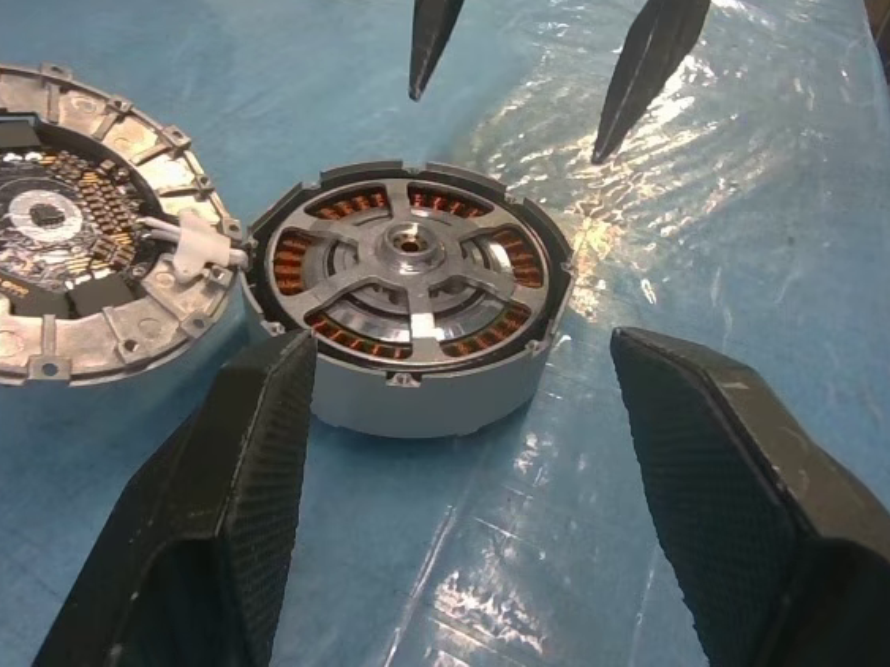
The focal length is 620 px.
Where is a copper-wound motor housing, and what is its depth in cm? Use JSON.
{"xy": [427, 278], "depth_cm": 17.4}
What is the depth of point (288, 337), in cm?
10.0
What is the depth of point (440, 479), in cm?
16.7
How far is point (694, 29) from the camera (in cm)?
17.7
